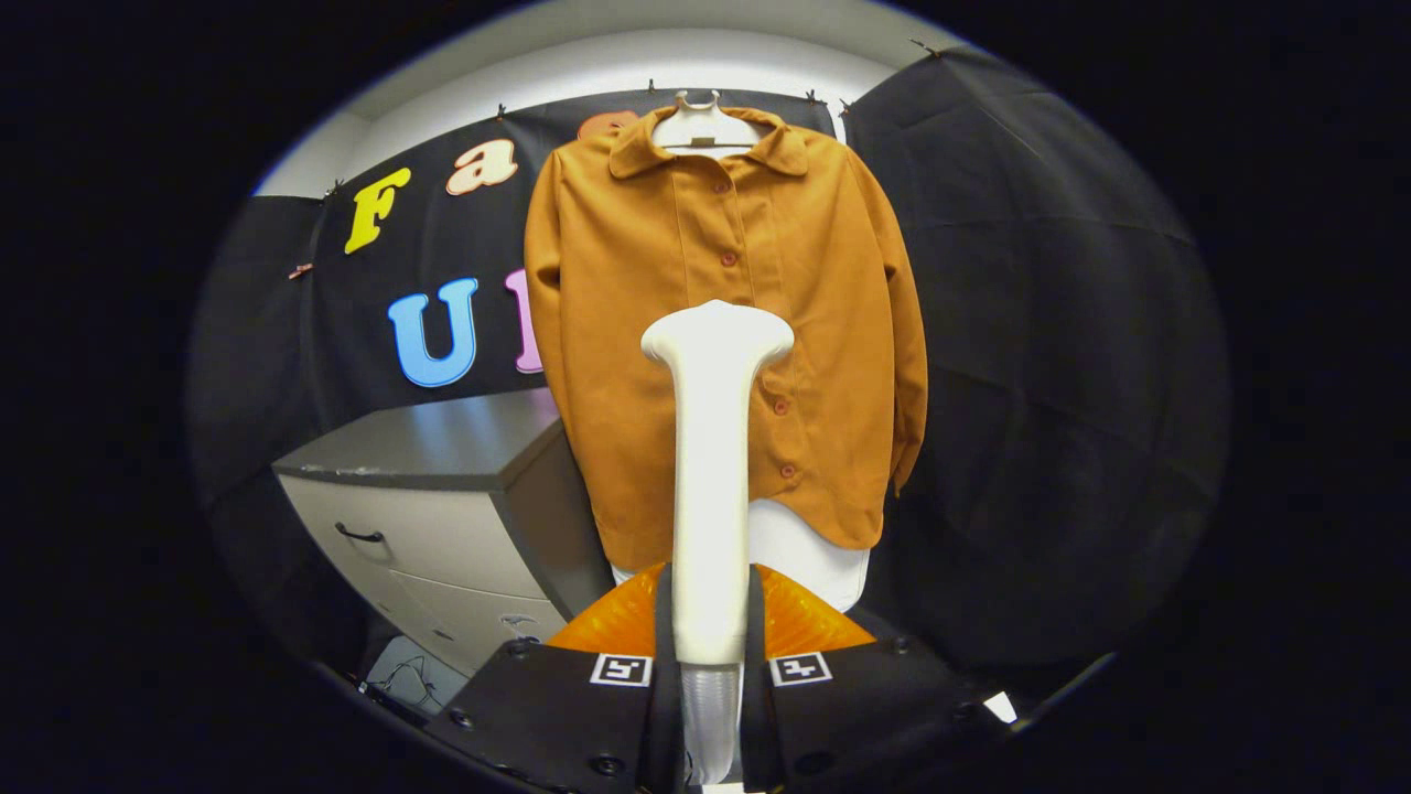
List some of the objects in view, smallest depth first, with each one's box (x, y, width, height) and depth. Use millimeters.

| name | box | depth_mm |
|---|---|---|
| orange button-up shirt | [525, 107, 402, 464] | 342 |
| blue letter U | [388, 278, 89, 110] | 788 |
| pink letter | [505, 268, 37, 106] | 889 |

